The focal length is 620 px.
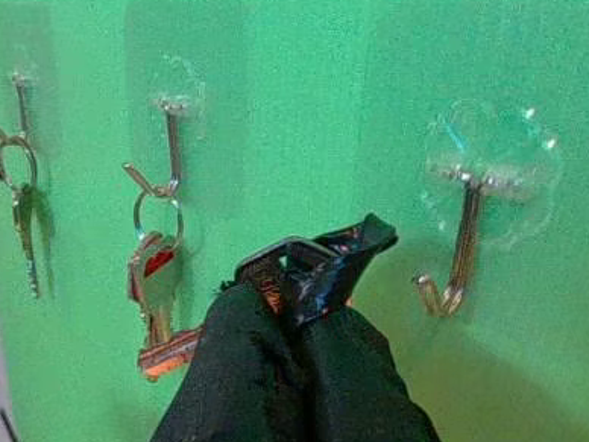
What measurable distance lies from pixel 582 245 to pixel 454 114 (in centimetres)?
3.0

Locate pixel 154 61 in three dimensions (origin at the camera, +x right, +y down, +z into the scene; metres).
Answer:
(-0.040, -0.045, 0.173)

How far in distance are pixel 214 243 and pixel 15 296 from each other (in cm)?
19.4

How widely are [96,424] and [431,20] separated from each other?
9.26 inches

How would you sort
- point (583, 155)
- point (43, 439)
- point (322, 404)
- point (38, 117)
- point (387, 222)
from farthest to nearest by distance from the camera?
1. point (43, 439)
2. point (38, 117)
3. point (387, 222)
4. point (583, 155)
5. point (322, 404)

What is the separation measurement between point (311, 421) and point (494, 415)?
60 mm

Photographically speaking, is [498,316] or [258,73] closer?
[498,316]

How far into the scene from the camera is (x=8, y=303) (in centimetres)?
33.1

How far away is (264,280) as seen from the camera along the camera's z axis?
0.10m

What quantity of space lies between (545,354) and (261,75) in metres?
0.08

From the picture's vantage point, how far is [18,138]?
248 mm

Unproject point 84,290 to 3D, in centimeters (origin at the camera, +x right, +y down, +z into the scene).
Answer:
(-8.7, 2.9, 24.6)

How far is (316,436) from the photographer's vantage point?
6.9 cm

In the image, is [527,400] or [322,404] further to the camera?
[527,400]

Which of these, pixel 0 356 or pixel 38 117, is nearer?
pixel 38 117

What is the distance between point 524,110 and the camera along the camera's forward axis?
0.10 meters

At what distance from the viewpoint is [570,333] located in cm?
10.6

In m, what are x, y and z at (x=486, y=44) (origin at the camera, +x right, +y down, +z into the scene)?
(0.031, -0.028, 0.106)

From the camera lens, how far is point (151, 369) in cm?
11.9

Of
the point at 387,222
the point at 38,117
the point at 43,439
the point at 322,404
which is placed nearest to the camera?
the point at 322,404

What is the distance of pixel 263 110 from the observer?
146mm

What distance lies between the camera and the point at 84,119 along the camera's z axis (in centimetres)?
21.1

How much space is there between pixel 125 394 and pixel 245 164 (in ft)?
0.43
